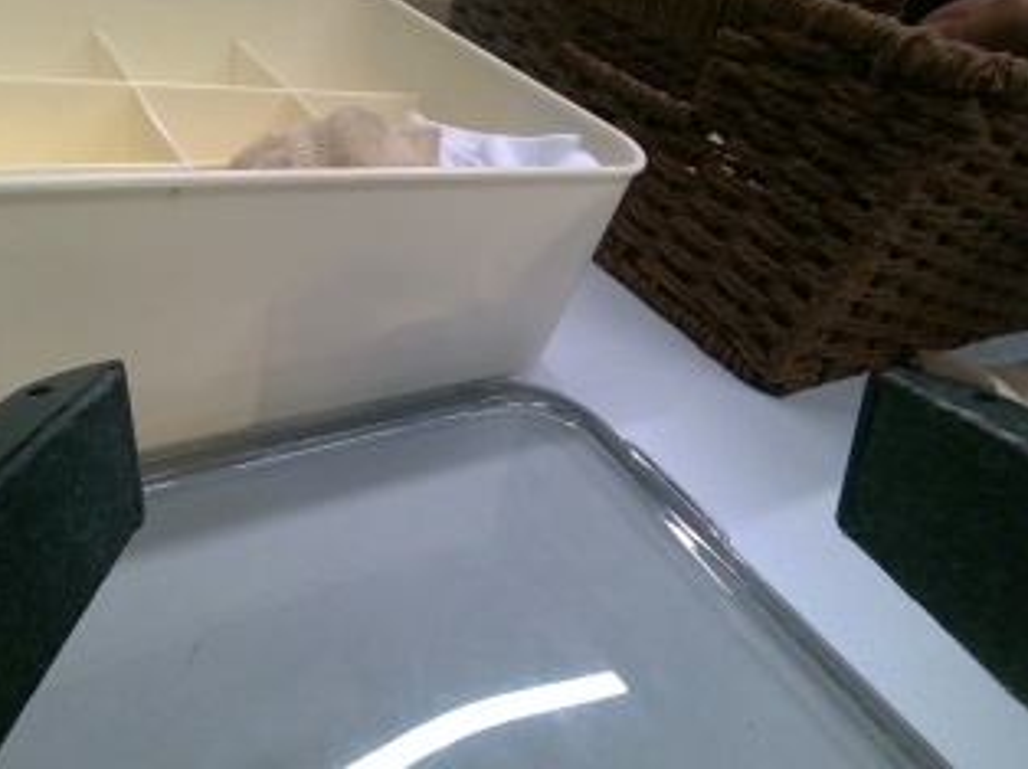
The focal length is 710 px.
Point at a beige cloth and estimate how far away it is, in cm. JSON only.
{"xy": [351, 139], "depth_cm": 17.6}
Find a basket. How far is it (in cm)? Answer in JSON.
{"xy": [862, 220], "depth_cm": 22.0}
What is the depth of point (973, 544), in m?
0.072
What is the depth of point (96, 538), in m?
0.079
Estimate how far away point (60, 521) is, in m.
0.072
